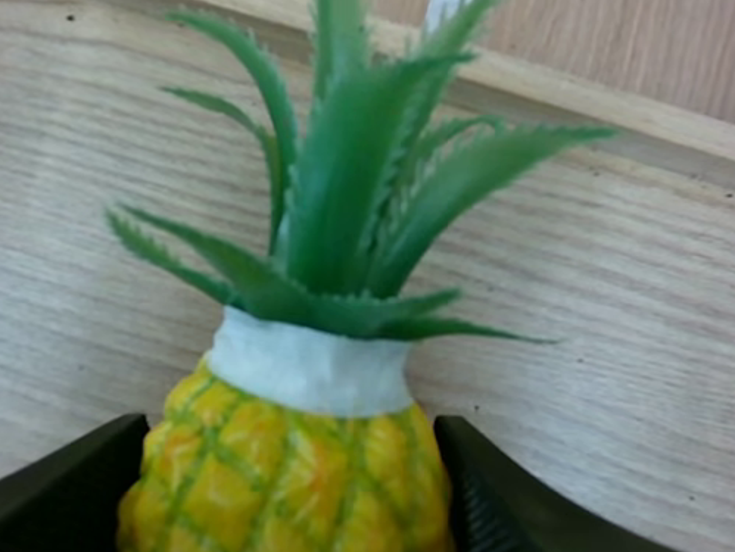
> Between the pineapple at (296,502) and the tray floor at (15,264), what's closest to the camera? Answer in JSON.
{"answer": "pineapple"}
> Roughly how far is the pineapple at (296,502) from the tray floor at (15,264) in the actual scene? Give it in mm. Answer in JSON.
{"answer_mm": 96}
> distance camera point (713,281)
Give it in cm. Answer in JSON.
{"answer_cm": 14}
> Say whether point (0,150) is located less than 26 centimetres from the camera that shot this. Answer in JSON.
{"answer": true}
